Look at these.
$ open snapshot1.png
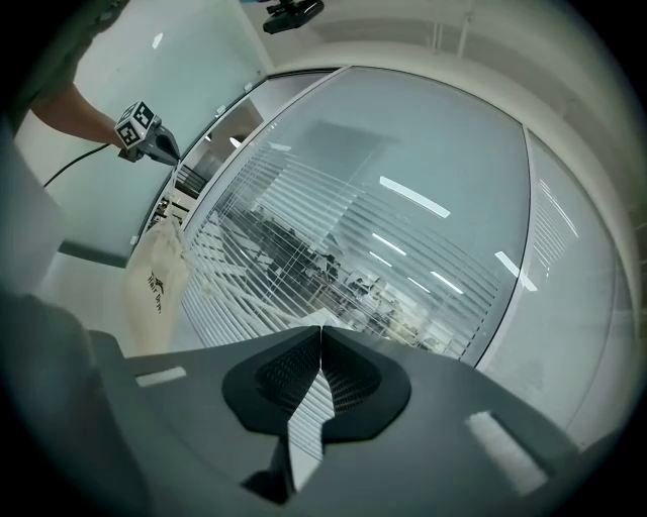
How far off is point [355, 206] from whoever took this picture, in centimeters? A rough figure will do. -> 41 centimeters.
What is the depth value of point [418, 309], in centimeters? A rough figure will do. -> 29 centimeters.
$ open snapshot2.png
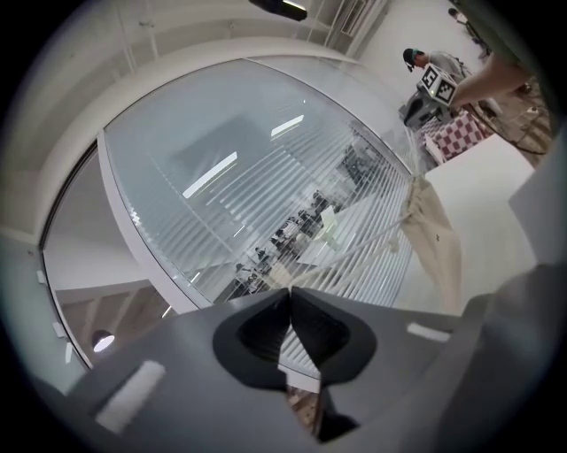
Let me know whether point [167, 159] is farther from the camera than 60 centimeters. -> No.
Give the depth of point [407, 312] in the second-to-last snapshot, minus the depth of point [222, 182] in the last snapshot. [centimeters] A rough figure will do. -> -7 centimeters.
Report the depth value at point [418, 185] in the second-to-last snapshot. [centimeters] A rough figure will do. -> 37 centimeters.
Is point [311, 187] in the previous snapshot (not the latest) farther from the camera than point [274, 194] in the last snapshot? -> Yes.
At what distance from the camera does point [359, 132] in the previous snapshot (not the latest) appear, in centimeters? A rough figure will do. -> 47 centimeters.
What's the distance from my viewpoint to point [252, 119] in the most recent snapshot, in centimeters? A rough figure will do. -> 45 centimeters.
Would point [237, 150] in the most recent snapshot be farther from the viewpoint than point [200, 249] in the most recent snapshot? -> Yes.
